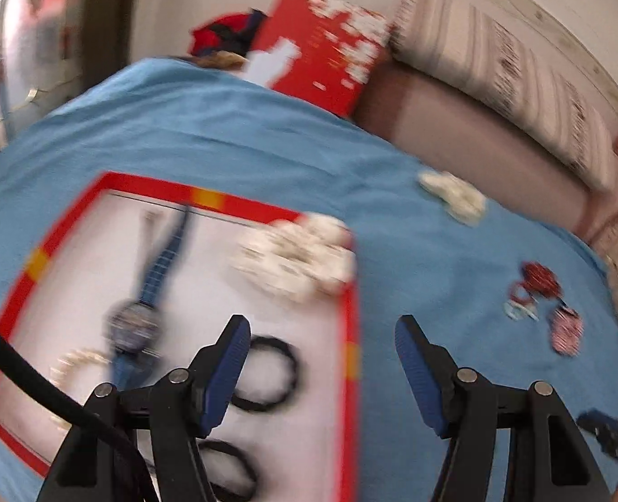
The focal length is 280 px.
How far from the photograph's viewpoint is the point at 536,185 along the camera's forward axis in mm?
504

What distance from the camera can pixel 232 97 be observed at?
433mm

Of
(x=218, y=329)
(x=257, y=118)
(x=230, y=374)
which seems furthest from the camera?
(x=257, y=118)

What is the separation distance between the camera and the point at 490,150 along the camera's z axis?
0.49 metres

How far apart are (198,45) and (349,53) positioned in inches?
19.72

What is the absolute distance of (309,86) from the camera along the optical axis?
1.527ft

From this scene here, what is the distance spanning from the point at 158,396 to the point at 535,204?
2.594 feet

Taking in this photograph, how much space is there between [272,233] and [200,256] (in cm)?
6.5

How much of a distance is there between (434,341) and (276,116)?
0.41 meters

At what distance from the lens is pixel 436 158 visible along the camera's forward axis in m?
0.53

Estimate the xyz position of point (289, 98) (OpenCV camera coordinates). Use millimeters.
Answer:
(-39, -284, 463)

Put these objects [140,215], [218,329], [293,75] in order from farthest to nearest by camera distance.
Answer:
[293,75]
[140,215]
[218,329]

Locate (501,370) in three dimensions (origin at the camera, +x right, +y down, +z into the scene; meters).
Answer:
(0.206, 0.132, 0.228)

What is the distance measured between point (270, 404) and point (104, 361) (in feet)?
0.38

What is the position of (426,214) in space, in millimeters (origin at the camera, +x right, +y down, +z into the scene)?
(165, -51, 366)

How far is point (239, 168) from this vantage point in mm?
320

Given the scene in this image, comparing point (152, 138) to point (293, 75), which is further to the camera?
point (293, 75)

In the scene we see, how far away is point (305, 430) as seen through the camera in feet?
0.51

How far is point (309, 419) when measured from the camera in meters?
0.16

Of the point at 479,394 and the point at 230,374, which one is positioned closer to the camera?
the point at 479,394

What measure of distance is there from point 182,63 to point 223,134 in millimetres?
277

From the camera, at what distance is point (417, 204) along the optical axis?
378 millimetres
